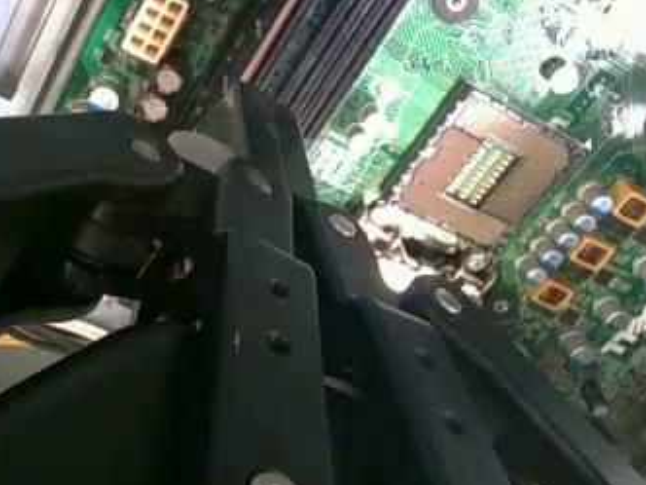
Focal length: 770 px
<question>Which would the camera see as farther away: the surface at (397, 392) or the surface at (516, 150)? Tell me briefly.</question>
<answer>That's the surface at (516, 150).</answer>
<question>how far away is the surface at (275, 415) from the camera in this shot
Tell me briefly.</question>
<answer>That's 7.4 cm.</answer>
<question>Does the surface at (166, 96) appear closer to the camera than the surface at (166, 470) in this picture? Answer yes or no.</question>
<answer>no</answer>
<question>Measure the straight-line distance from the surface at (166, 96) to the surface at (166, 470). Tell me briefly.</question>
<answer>About 13.9 cm, straight-line.</answer>
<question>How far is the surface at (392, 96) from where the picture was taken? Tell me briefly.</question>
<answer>21.4 cm.</answer>
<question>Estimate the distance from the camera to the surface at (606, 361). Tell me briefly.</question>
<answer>28.1 cm or so.</answer>
